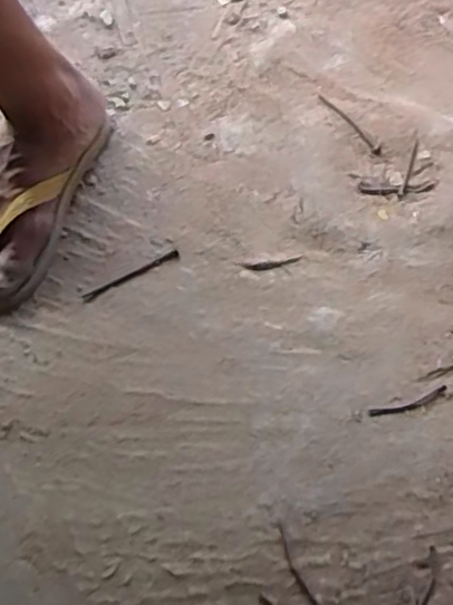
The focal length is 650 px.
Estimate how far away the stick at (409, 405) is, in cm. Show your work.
Opposite edges: (367, 415), (447, 389)
Real span ≈ 7.2 cm
Apparent span = √((447 − 367)² + (415 − 389)²) = 84 px
Depth = focal length × real span / apparent span = 650 × 7.2 / 84 = 55.7 cm
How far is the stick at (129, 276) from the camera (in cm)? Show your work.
Opposite edges: (81, 299), (178, 251)
Real span ≈ 10.3 cm
Apparent span = √((178 − 81)² + (299 − 251)²) = 108 px
Depth = focal length × real span / apparent span = 650 × 10.3 / 108 = 62.0 cm
